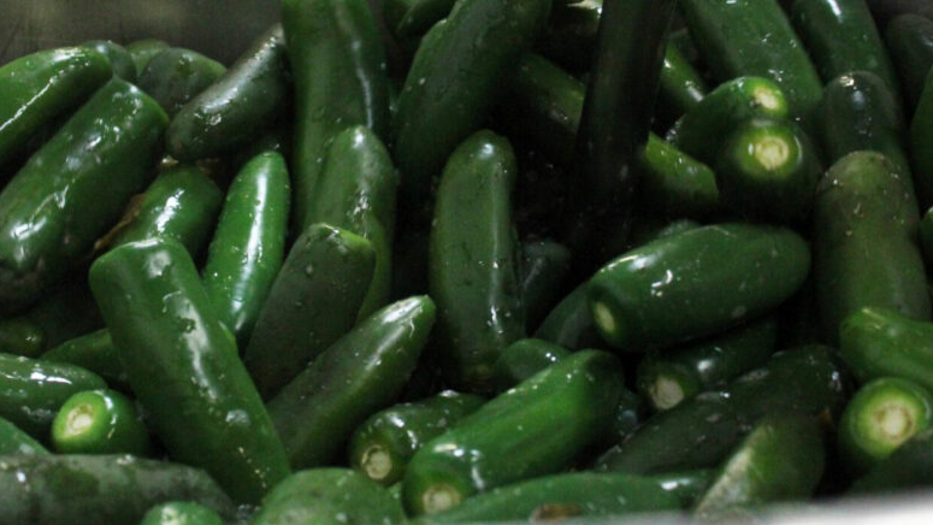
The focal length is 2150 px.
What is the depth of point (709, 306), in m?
0.658
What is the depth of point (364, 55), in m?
0.742
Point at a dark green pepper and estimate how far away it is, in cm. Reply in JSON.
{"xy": [187, 367], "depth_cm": 63.6}
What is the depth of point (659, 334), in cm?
65.6
